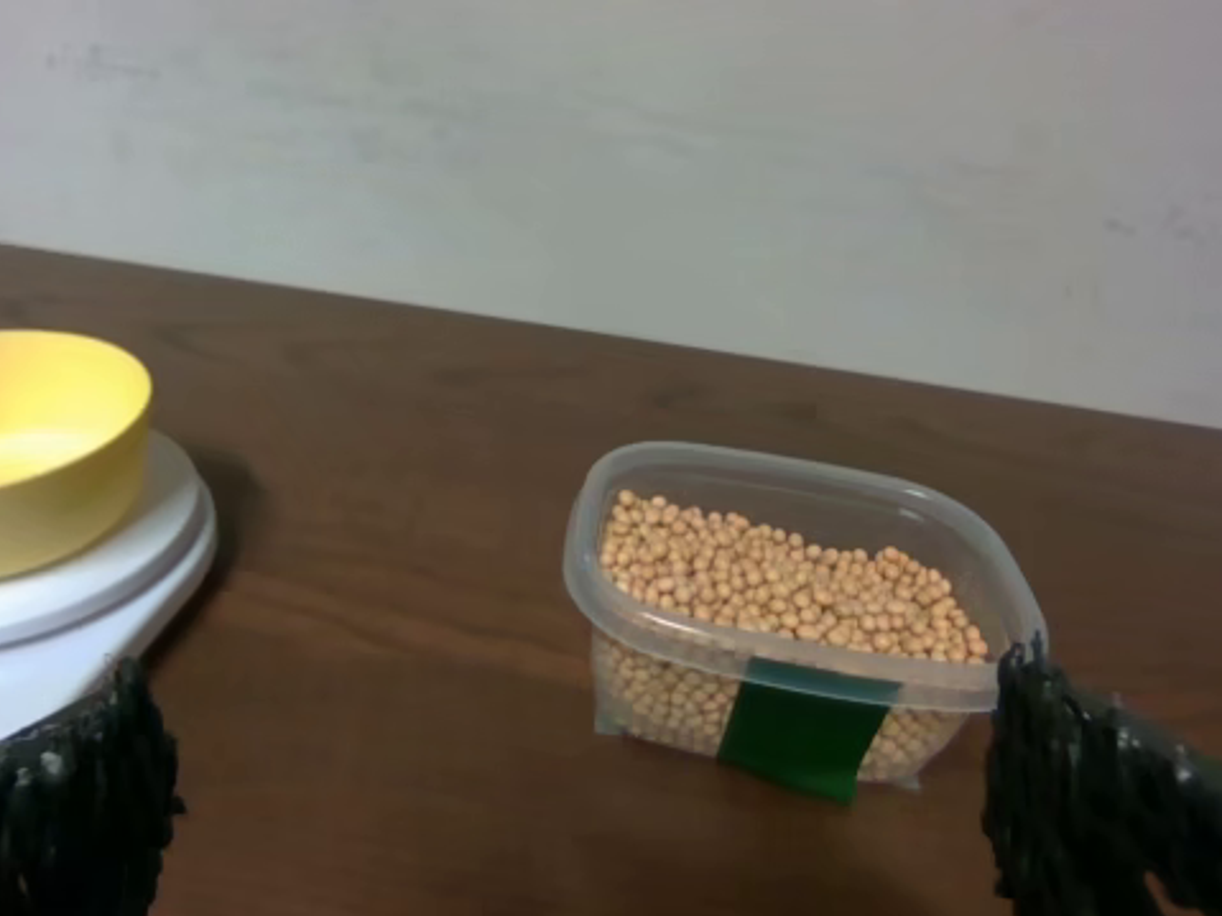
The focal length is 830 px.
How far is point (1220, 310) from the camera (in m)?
0.55
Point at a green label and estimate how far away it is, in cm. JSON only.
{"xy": [802, 736], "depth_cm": 26.5}
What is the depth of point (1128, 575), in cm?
40.4
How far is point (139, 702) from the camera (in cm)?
9.1
